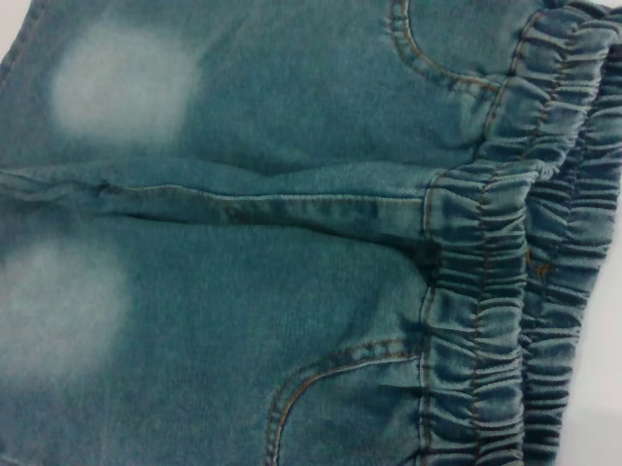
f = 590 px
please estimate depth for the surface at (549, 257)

9.9 inches

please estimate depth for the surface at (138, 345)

13.6 inches

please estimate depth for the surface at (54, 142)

17.8 inches

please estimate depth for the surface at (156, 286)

13.7 inches

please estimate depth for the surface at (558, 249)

9.9 inches

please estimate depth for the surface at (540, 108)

10.5 inches

